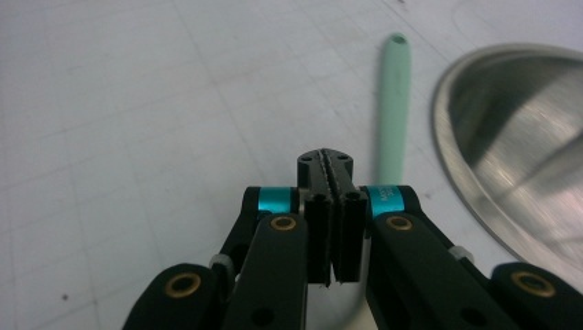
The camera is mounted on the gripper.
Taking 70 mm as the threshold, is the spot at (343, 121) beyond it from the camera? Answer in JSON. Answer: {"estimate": true}
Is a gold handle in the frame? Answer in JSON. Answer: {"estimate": false}
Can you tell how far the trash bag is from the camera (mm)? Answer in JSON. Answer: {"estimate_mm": null}
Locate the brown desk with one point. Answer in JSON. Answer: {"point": null}
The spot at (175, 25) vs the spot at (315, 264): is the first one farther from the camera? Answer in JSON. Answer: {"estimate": true}
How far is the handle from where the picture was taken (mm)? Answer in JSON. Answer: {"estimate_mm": 153}
